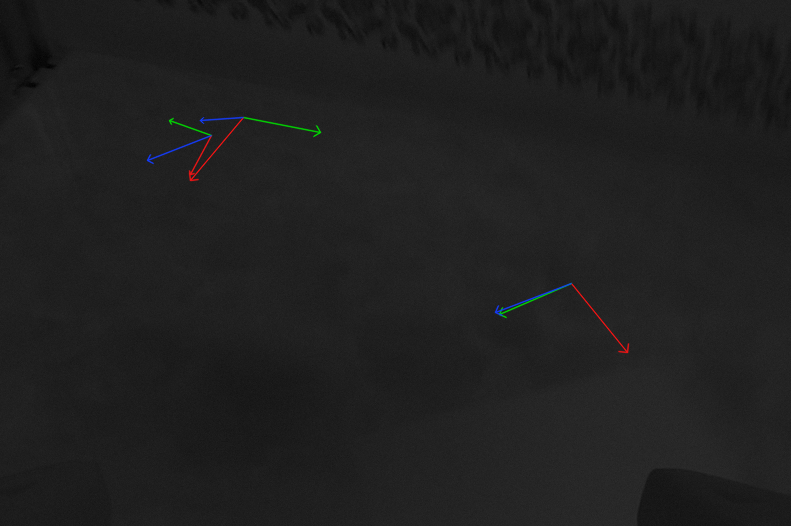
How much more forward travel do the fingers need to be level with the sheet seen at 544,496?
Ignoring sideways offset, the sheet seen at 544,496 is ahead of the fingertips along the gripper's axis by 119 millimeters.
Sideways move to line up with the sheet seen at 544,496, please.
Measured sideways from the fingers, the position of the sheet seen at 544,496 is 82 millimeters to the right.
